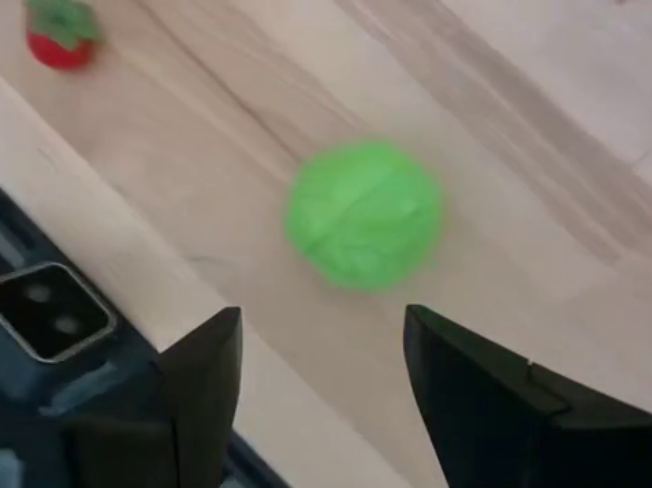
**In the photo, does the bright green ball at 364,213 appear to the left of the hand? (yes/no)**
no

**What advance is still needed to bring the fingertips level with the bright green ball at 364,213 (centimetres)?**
approximately 3.0 cm

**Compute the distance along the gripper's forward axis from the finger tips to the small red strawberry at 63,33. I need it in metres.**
approximately 0.100 m

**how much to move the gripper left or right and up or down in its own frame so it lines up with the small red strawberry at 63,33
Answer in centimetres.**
9.7 cm left and 7.5 cm up

